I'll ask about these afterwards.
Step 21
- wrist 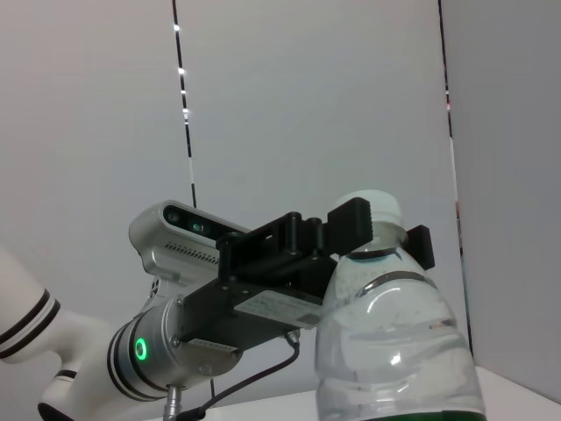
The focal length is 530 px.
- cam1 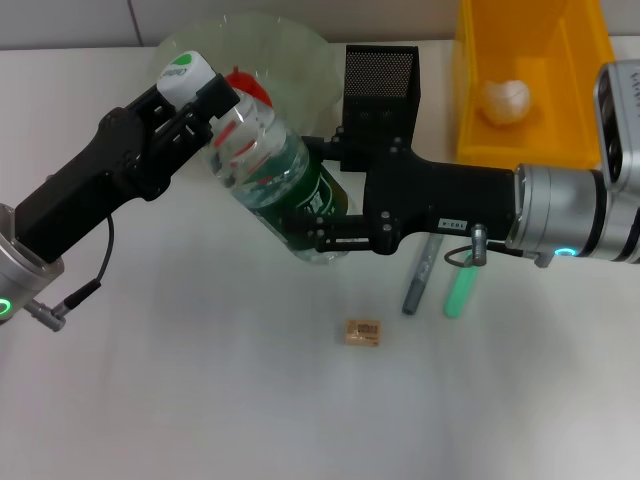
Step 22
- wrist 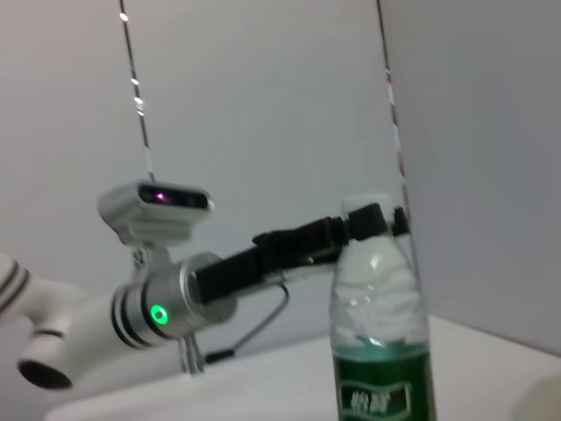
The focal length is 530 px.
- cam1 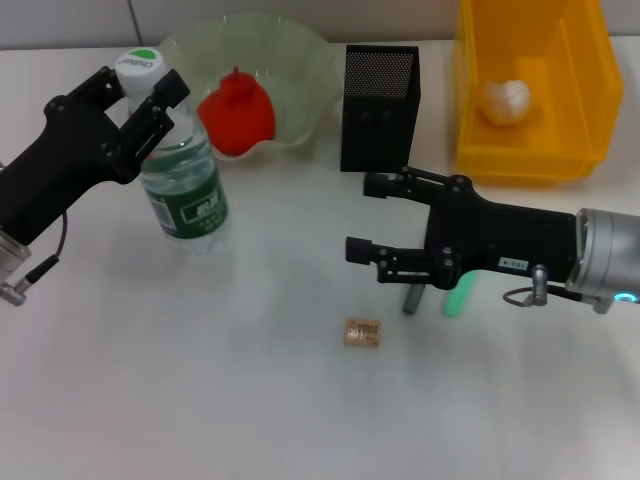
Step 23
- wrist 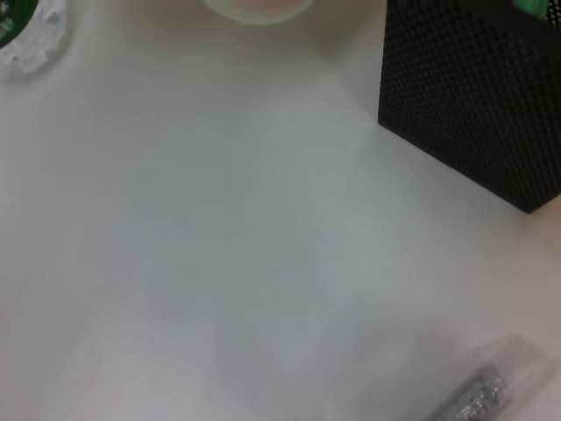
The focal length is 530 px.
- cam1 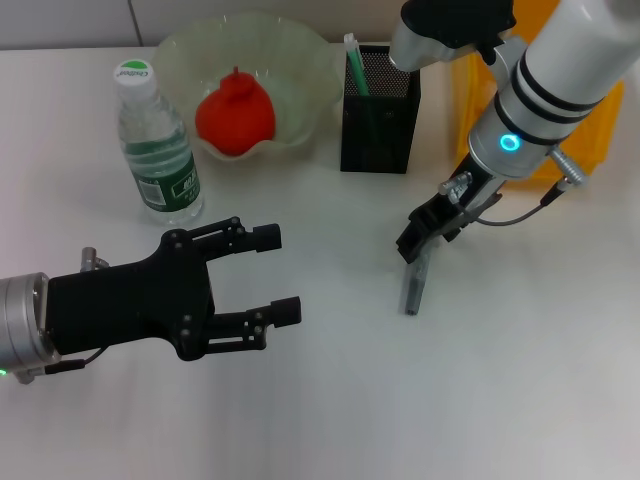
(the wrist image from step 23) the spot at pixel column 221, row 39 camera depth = 0.243m
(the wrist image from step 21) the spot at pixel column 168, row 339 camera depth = 0.332m
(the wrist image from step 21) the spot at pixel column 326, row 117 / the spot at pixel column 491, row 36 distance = 0.245m
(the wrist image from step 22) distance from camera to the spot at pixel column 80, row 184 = 0.749m
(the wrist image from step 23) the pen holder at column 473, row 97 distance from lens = 0.156m
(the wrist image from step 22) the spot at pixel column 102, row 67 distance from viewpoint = 0.753m
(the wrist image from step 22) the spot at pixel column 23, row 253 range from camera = 0.731m
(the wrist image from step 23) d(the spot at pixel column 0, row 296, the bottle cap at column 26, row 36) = 0.112m
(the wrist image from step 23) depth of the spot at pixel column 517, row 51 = 0.124m
